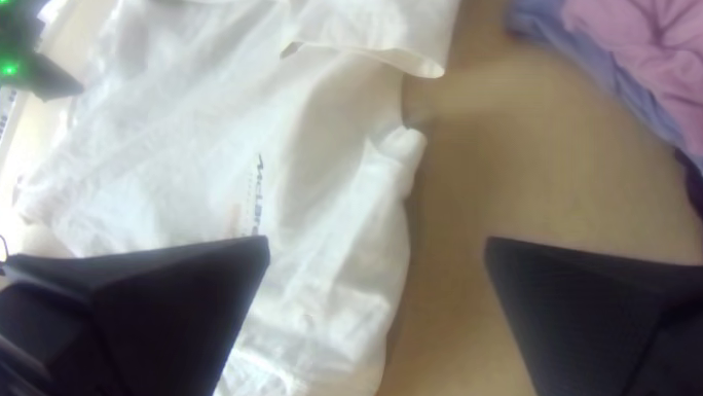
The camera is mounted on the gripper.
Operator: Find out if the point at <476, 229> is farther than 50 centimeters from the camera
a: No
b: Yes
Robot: a
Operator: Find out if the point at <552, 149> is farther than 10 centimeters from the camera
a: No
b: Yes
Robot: b
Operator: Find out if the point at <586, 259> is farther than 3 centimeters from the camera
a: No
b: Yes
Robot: b
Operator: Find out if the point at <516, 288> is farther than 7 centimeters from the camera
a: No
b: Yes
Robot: b
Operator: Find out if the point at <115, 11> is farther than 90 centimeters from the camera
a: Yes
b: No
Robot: b
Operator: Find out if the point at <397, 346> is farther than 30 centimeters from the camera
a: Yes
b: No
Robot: b
